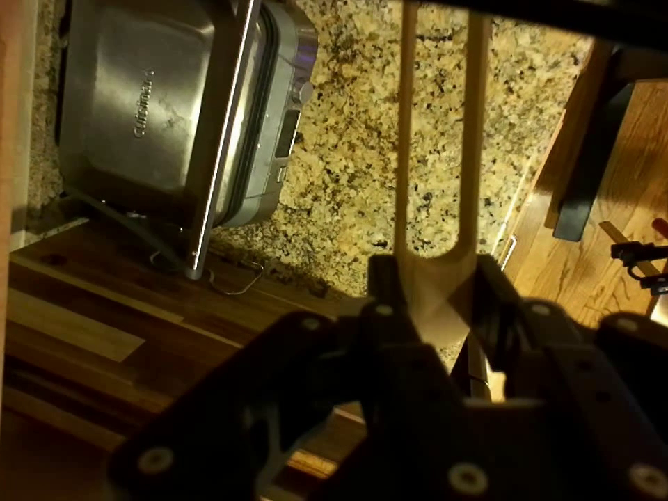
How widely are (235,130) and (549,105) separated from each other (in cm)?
39.3

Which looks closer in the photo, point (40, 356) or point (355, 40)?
point (40, 356)

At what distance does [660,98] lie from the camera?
4.620 ft

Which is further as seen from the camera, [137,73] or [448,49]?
[448,49]

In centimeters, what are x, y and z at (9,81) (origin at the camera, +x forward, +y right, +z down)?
(24.5, -15.4, -8.0)

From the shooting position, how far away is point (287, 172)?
744mm

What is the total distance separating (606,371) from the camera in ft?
0.32

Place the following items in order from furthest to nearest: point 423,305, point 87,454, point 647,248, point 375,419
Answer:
point 647,248 → point 87,454 → point 423,305 → point 375,419

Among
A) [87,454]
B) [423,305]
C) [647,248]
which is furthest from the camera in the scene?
[647,248]

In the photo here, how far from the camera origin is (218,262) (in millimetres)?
786

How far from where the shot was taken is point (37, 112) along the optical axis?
0.68 meters

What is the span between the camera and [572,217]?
152.4cm

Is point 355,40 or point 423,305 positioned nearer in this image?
point 423,305

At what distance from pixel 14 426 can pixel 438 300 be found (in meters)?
0.58

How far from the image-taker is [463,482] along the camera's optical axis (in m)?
0.07

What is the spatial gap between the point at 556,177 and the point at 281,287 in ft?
3.71

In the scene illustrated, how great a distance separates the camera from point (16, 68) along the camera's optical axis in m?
0.25

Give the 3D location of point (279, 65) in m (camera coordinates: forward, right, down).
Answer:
(0.620, -0.066, -0.225)

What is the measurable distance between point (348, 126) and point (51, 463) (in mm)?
530

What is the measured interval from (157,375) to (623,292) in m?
1.58

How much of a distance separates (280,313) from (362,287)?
0.14 meters

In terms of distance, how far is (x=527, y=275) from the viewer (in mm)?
1687

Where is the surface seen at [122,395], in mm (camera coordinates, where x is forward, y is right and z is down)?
(503, -207, 142)
